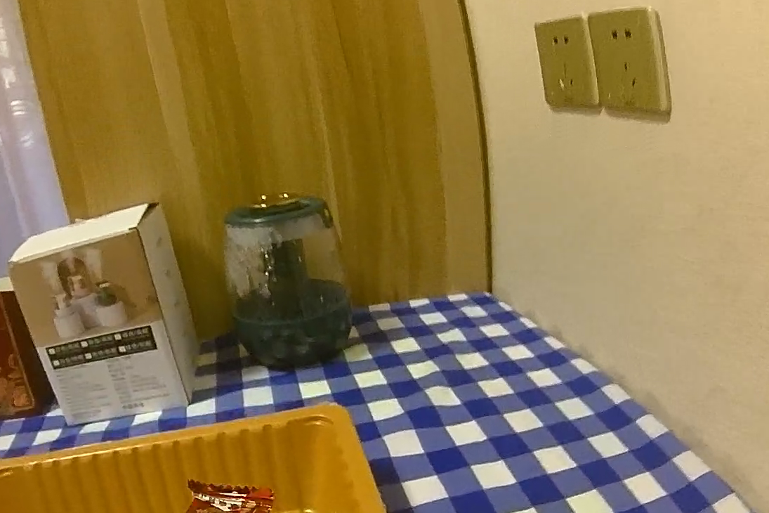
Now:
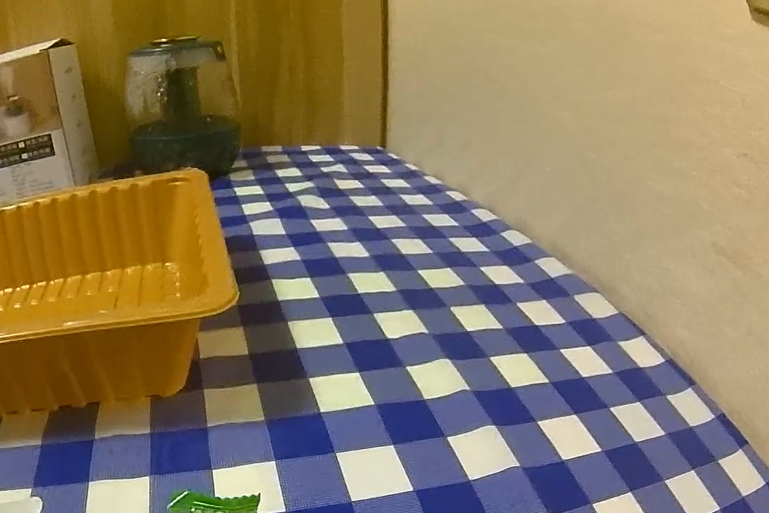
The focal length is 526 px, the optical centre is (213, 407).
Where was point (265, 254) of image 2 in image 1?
[409, 488]
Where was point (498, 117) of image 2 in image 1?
[625, 279]
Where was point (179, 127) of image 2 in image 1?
[288, 305]
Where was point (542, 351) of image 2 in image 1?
out of view
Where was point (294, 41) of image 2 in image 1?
[394, 186]
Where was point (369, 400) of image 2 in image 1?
out of view
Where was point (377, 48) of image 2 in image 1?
[478, 184]
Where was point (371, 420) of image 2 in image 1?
out of view
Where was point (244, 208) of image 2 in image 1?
[371, 410]
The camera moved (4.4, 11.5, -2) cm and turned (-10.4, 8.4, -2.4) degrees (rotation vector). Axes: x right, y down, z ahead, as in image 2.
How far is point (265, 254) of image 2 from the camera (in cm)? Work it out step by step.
In image 1: (409, 488)
Lens distortion: too large to triangulate
Depth by eye ≈ 39.5 cm
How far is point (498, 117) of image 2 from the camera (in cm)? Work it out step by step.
In image 1: (625, 279)
Lens distortion: too large to triangulate
Depth by eye ≈ 39.9 cm
